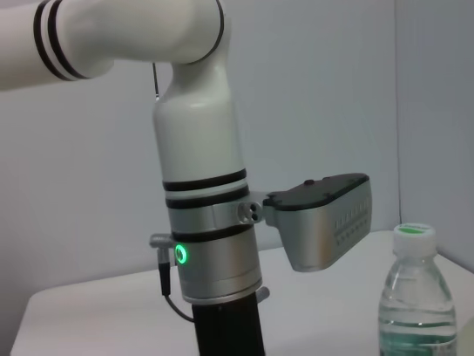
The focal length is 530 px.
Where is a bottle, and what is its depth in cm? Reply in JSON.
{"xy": [416, 325], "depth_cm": 39.2}
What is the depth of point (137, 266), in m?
0.826
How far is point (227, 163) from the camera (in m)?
0.360
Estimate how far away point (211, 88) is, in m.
0.359
